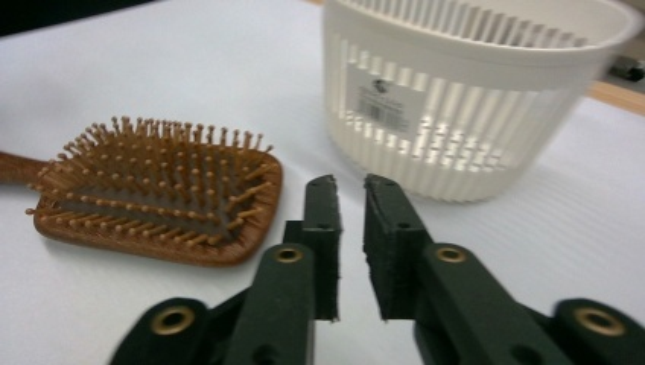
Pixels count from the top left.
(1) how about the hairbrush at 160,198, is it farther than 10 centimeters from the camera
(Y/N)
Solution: Y
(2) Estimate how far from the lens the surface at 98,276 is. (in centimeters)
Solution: approximately 16.5 centimeters
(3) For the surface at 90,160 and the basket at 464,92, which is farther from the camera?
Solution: the surface at 90,160
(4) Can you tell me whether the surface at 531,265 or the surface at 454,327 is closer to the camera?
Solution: the surface at 454,327
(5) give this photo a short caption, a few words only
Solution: hairbrush and basket on white surface
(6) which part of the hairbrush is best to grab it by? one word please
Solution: handle
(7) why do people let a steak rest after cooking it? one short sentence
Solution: resting helps the meat hold on to its juices when it's cut.
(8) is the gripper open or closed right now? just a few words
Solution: slightly open
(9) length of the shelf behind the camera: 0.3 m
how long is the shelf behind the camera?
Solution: the shelf behind the camera is 0.3 m long.
